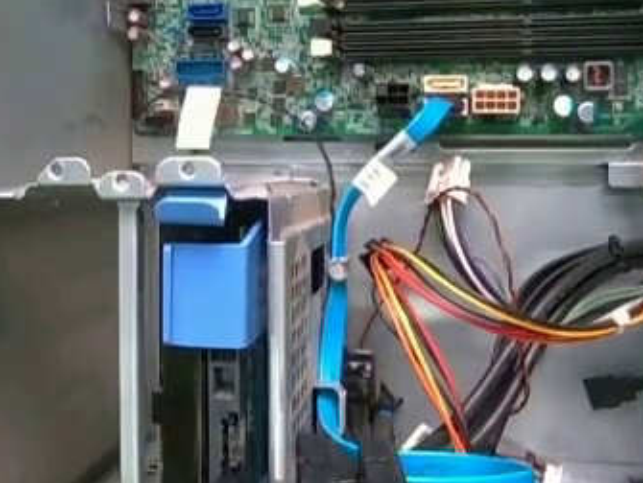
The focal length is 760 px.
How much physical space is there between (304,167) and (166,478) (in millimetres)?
165

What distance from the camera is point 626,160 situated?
1.016 feet

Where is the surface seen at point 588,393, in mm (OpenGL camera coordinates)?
(113, -64, -329)

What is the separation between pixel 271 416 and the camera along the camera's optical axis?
0.202 meters

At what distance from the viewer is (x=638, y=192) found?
315 mm

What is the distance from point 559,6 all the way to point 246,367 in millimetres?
196

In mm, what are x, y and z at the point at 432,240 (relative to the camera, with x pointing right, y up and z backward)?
(47, 1, -327)

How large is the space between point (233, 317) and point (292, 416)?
0.128 feet

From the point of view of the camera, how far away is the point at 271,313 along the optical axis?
200 millimetres

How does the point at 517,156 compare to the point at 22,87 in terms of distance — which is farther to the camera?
the point at 517,156

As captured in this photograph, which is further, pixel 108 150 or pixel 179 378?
pixel 108 150

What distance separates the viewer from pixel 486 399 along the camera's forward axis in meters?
0.270

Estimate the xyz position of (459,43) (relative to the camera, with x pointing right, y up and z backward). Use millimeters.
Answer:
(56, 81, -305)

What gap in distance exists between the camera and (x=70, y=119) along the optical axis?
288mm

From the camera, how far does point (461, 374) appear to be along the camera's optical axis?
13.20 inches

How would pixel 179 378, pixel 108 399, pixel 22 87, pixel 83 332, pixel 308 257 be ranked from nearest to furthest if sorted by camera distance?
pixel 179 378 < pixel 308 257 < pixel 22 87 < pixel 83 332 < pixel 108 399

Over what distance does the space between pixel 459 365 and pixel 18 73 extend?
21.4cm

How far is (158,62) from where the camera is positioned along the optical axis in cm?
33.0

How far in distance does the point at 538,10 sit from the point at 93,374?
0.764ft

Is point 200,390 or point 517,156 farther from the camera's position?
point 517,156

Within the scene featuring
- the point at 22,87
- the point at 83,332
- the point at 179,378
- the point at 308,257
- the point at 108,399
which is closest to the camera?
the point at 179,378

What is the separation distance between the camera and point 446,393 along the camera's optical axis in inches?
10.48

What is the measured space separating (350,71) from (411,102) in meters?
0.029
